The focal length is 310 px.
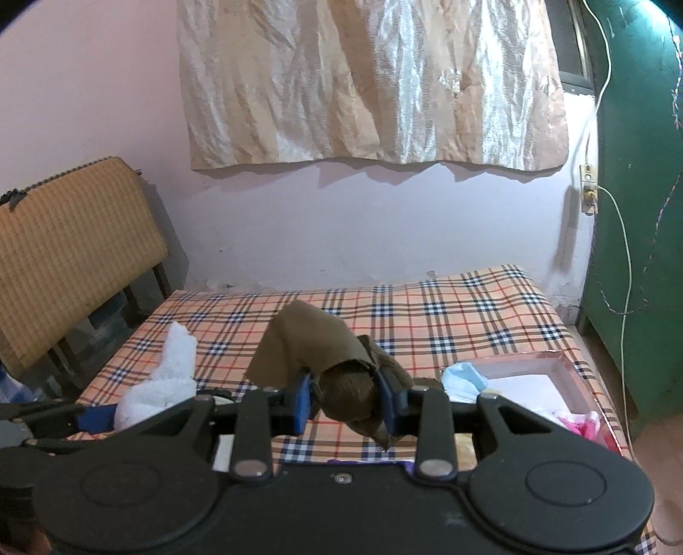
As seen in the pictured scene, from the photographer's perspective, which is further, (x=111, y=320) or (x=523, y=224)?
(x=111, y=320)

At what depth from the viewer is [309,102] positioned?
867mm

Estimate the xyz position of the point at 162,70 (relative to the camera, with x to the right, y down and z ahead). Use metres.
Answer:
(-0.692, -0.875, 0.826)

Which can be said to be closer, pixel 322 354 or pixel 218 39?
pixel 322 354

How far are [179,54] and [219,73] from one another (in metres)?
0.202

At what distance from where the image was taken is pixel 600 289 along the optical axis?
85.2 cm

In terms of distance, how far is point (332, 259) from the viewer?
1.163 meters

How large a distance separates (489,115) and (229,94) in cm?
83.4

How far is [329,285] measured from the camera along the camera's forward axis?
1.222 meters

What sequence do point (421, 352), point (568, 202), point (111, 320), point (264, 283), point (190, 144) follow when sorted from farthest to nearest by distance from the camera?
1. point (111, 320)
2. point (264, 283)
3. point (190, 144)
4. point (568, 202)
5. point (421, 352)

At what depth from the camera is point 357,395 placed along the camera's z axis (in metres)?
0.127

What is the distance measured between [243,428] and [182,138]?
1267 millimetres

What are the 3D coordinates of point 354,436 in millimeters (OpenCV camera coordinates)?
(14, 172, 373)

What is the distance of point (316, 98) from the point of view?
85.5 centimetres

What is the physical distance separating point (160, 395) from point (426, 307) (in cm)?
49.6

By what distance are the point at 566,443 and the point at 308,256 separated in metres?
1.150

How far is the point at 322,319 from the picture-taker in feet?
0.495

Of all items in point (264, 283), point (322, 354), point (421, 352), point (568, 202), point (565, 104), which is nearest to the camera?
point (322, 354)

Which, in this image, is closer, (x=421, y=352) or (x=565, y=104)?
(x=421, y=352)

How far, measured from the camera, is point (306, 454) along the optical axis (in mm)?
355

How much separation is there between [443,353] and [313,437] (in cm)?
23.9

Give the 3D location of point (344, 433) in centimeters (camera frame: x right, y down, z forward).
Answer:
(0.1, 17.0, 37.7)

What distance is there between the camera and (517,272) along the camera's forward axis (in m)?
0.634
